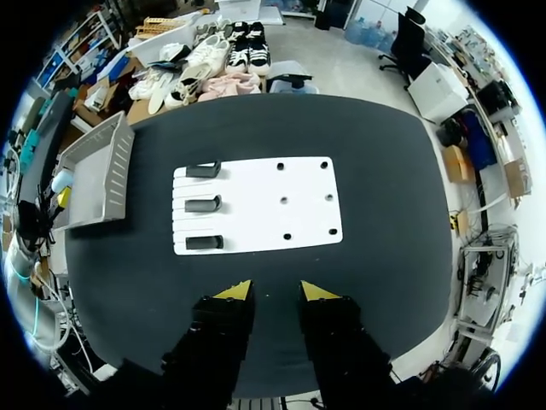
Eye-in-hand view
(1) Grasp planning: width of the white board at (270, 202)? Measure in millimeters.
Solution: 157
